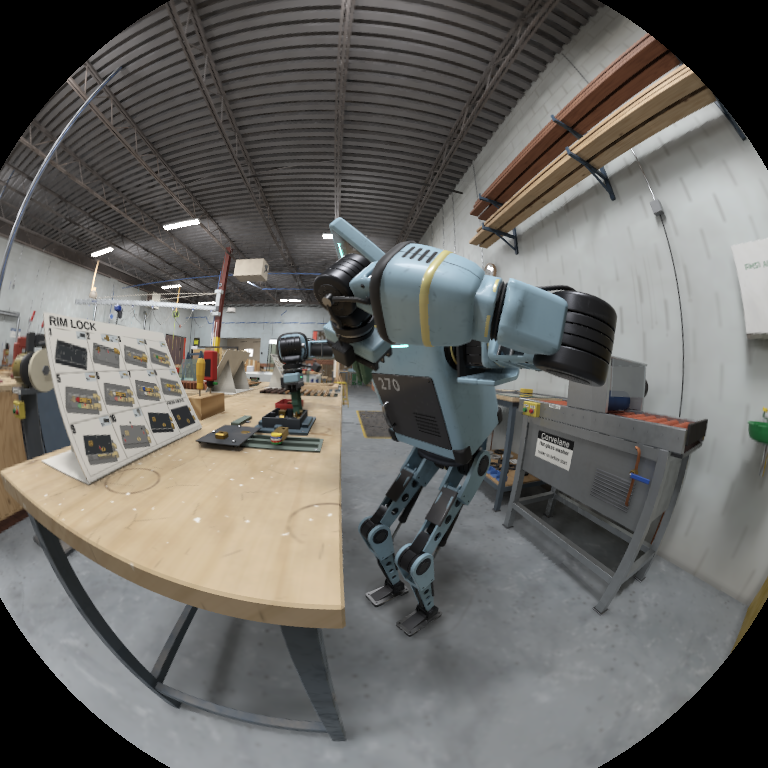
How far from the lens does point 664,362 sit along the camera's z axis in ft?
3.242

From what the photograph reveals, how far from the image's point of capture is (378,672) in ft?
1.741

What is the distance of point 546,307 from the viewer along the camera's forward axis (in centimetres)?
22.6

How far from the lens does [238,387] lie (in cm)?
167.7

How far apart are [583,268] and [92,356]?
9.169 ft

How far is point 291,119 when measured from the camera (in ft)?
7.772

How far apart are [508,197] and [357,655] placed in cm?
399.5

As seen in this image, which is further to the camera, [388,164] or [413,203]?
[413,203]

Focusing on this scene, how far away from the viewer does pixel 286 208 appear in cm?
503.4

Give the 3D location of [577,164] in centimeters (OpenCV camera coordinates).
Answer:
(149.7, -169.8, 113.9)

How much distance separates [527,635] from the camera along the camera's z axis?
2.038ft

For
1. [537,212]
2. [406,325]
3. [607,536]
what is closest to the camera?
[406,325]

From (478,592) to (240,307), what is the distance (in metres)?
16.677

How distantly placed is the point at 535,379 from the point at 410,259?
262.2 cm

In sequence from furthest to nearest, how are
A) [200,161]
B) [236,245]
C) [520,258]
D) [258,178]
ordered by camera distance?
[236,245]
[258,178]
[200,161]
[520,258]

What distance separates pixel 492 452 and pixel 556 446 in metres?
1.409

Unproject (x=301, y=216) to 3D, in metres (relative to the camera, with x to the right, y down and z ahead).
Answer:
(-2.057, -4.176, 5.472)

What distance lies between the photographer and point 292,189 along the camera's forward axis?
14.127 feet

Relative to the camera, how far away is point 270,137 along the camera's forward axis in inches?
105.71

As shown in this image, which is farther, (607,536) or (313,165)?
(313,165)

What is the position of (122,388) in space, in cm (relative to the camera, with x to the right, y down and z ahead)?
(-52.5, 0.9, 34.7)

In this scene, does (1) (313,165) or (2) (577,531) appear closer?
(2) (577,531)

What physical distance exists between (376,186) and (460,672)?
635.7 centimetres
